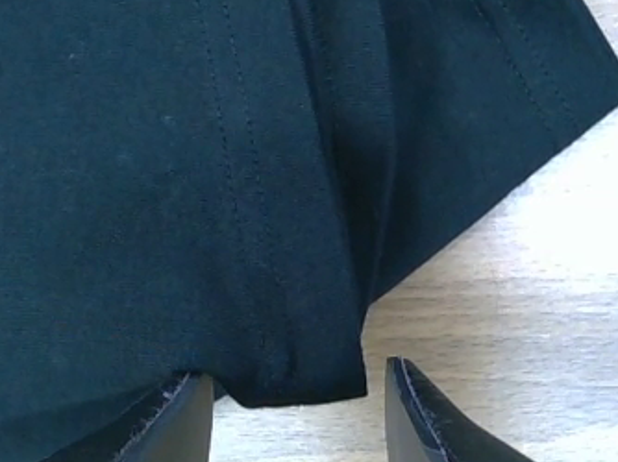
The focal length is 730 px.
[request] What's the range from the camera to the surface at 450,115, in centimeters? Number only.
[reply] 18.2
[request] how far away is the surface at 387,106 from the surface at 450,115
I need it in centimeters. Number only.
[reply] 1.9
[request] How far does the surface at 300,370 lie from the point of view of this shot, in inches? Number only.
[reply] 6.2
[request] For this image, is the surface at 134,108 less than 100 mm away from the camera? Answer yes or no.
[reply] No.
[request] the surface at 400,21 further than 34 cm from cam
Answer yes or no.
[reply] No.
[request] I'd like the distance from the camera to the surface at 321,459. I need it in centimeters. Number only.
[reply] 20.2
